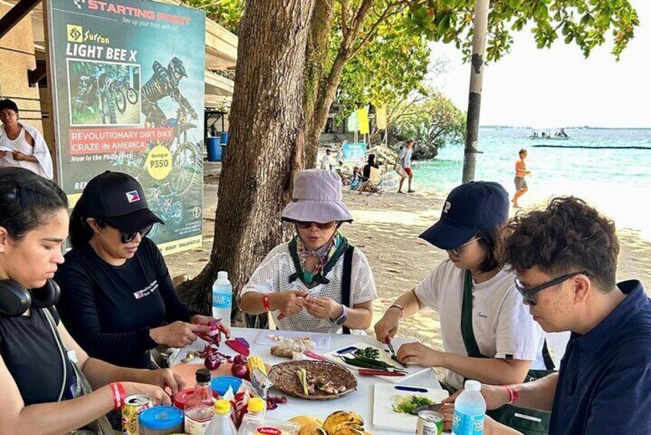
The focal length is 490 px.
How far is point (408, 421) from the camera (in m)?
1.77
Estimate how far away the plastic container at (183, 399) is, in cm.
162.0
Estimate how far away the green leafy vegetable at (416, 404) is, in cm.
179.9
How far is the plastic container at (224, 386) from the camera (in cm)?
178.6
